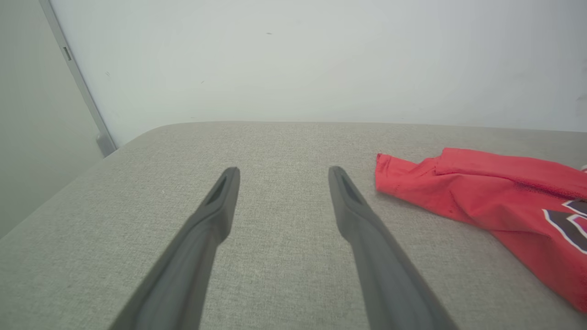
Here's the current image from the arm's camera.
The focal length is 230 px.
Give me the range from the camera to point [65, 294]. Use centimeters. 18.7
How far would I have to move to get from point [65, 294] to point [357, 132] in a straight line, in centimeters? 43.5
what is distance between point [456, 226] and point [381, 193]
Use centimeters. 8.0
